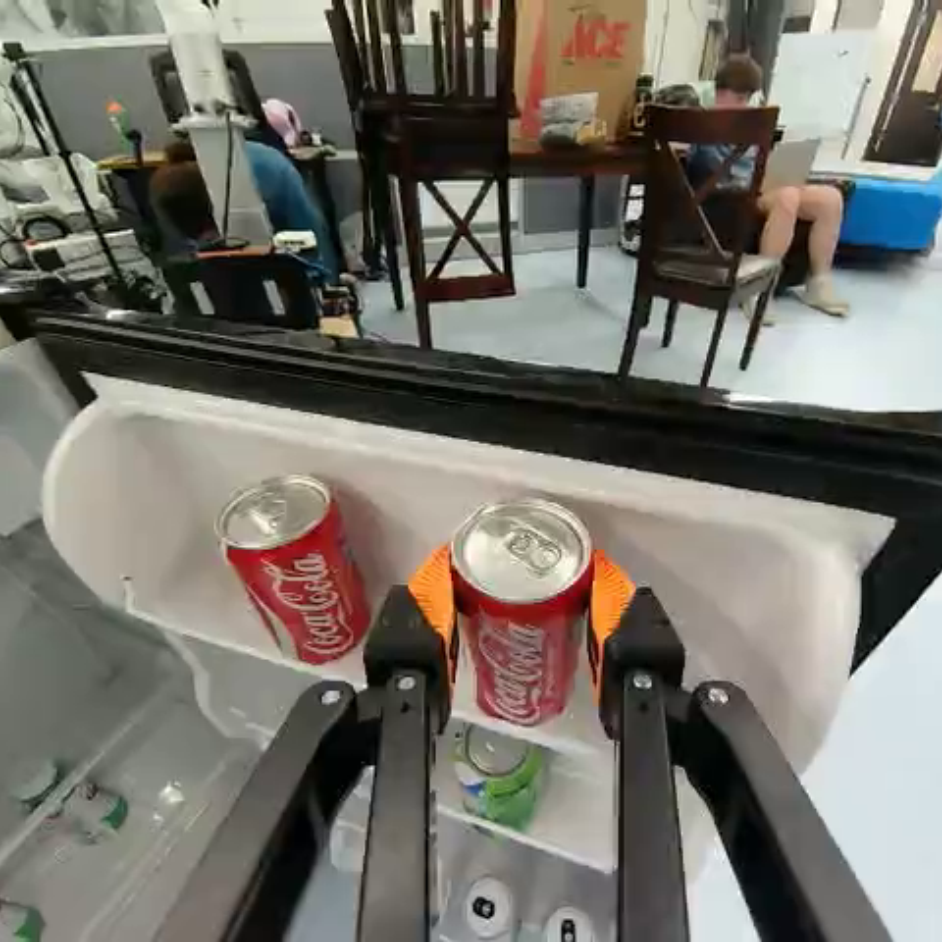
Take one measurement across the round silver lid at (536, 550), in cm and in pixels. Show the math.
True size ≈ 5.4 cm
Endpoints: (452, 550), (589, 550)
Size in pixels = 589 − 452 = 137 px
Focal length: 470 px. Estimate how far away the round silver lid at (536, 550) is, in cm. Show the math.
Depth = focal length × true size / size in pixels = 470 × 5.4 / 137 = 18.5 cm
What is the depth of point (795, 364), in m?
2.130
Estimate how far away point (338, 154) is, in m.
2.707
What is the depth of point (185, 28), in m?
1.111
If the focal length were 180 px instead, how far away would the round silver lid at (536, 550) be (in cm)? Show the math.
Depth = focal length × true size / size in pixels = 180 × 5.4 / 137 = 7.1 cm
